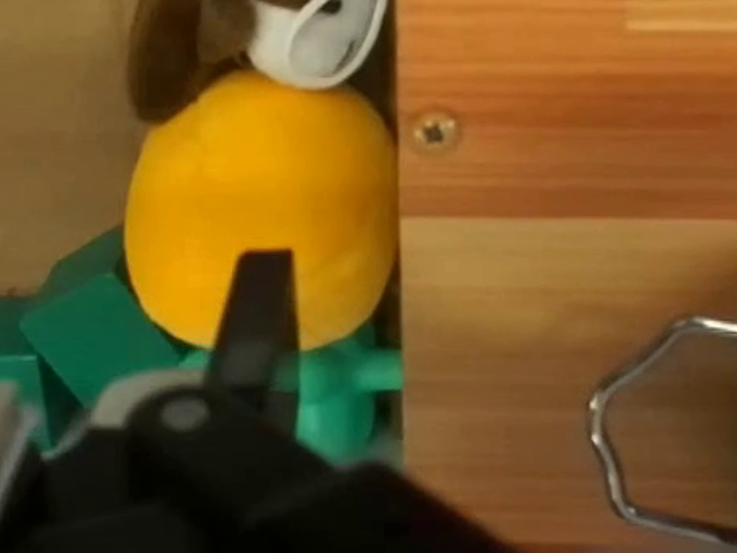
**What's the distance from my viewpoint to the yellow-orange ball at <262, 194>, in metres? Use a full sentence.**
The z-distance from the camera to the yellow-orange ball at <262, 194> is 0.240 m.

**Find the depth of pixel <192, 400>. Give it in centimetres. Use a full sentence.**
Relative to the camera, pixel <192, 400> sits at a depth of 11.7 cm.

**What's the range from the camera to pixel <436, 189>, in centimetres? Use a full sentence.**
From where the picture was taken, pixel <436, 189> is about 19.8 cm away.

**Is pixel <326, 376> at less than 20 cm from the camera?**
no

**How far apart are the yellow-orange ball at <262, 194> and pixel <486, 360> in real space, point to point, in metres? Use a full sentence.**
In the real scene, the yellow-orange ball at <262, 194> and pixel <486, 360> are separated by 0.062 m, point to point.

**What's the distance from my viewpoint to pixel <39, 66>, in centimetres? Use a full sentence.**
Measured from the camera, pixel <39, 66> is 29.9 cm away.

